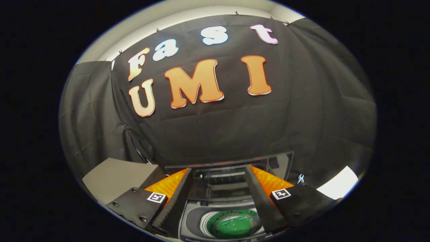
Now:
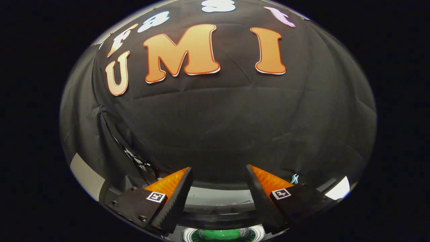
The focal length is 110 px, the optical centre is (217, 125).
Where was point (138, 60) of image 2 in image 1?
[162, 88]
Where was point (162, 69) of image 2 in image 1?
[183, 97]
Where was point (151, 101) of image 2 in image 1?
[174, 121]
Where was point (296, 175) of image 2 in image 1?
[301, 175]
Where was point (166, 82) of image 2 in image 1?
[186, 107]
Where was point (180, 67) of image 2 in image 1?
[196, 97]
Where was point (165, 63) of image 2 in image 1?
[185, 93]
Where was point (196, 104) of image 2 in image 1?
[210, 122]
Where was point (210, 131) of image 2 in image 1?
[221, 142]
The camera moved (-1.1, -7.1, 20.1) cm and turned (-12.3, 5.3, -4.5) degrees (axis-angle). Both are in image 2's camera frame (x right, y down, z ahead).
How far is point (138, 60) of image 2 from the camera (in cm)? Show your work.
Same point in image 1: (162, 88)
Lens distortion: too large to triangulate
Depth by eye: about 37.7 cm
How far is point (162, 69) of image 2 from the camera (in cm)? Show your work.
Same point in image 1: (183, 97)
Lens distortion: too large to triangulate
Depth by eye: about 41.8 cm
